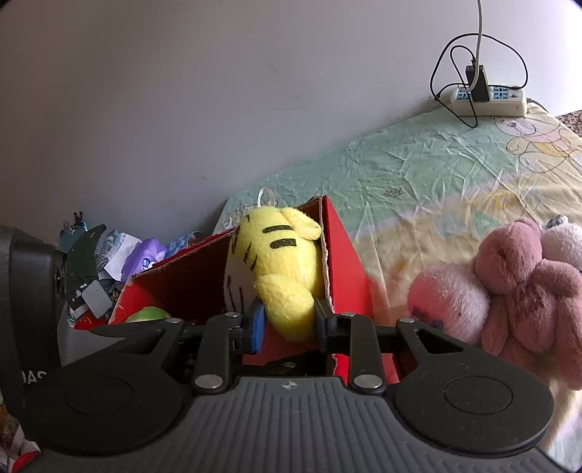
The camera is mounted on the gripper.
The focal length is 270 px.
what's the gap in depth from the spot at (406, 328) to the spot at (451, 54)
Roughly is fine.
Answer:
Close to 0.32 metres.
what's the gap in depth from the spot at (378, 241) to the spot at (199, 141)
Roughly is fine.
Answer:
Close to 0.26 metres.
what's the gap in depth from the spot at (336, 273) to the spot at (448, 78)
Roughly is fine.
Answer:
Close to 0.27 metres.
What is the distance between the camera and the spot at (158, 156)? Roughly is fine.
Answer:
Around 0.62 metres.
How much is the distance from the spot at (378, 241) to the spot at (448, 78)? Roughly is fine.
Answer:
The distance is about 0.43 metres.
For the log: distance between the spot at (451, 54) and the spot at (199, 141)? Roughly is fine.
Answer:
Around 0.61 metres, point to point.
how far between the spot at (336, 273) and the spot at (406, 328)
Roughly is fine.
Answer:
0.09 metres or so.
